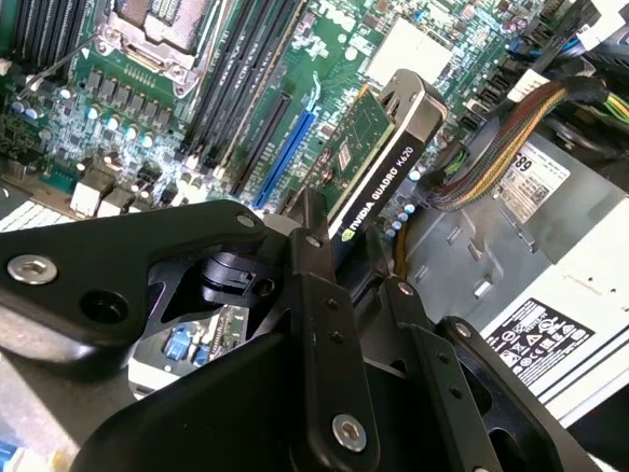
Q: So which is further, the spot at 518,253 or the spot at 251,286? Reply in plain English.
A: Between the spot at 518,253 and the spot at 251,286, the more distant from the lens is the spot at 518,253.
Q: For this image, determine the depth of the spot at 264,320. Reply in plain English.
A: Seen from the camera, the spot at 264,320 lies at a depth of 106 mm.
Q: the depth at the spot at 370,287? Reply in plain English.
A: The estimated depth of the spot at 370,287 from the camera is 128 mm.
